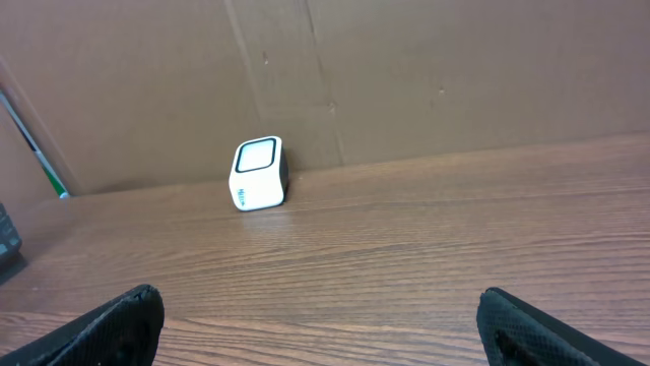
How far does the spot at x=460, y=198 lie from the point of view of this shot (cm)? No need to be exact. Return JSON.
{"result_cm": 46}
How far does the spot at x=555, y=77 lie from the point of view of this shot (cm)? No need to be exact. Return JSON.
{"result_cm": 50}
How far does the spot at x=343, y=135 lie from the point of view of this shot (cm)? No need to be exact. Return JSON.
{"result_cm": 63}
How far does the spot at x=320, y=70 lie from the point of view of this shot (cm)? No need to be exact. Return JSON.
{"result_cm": 59}
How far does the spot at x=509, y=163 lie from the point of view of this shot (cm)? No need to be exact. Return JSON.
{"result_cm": 52}
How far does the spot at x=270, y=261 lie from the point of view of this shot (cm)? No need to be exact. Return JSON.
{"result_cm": 43}
